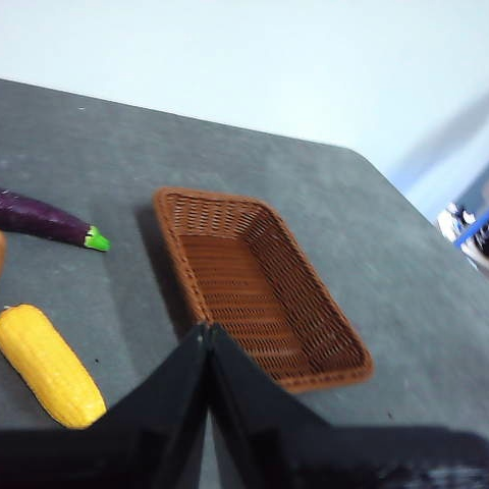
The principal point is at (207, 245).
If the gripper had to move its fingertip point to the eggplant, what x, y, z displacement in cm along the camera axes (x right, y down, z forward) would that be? (-20.9, -6.4, 34.5)
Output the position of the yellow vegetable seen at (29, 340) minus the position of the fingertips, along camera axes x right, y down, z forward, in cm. (-14.3, 5.0, 24.1)
